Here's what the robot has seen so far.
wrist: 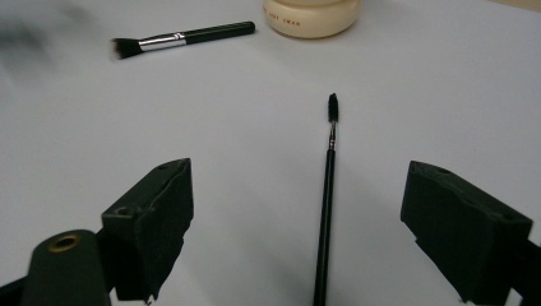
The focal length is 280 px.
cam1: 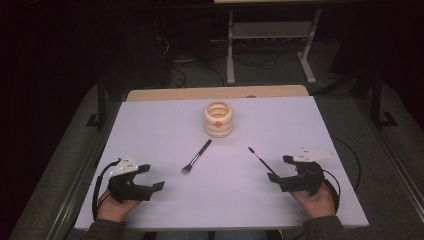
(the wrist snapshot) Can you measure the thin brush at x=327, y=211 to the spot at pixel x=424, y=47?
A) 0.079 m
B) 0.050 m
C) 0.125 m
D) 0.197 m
D
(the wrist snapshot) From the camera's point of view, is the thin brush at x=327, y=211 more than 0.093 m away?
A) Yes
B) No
A
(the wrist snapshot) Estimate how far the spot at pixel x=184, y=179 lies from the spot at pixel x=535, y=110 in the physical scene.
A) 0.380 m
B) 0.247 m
B
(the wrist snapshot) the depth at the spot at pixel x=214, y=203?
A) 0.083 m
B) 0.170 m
B
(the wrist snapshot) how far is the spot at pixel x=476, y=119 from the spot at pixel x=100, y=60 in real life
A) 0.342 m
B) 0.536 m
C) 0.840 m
A
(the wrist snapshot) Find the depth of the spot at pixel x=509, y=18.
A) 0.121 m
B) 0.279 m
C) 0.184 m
B
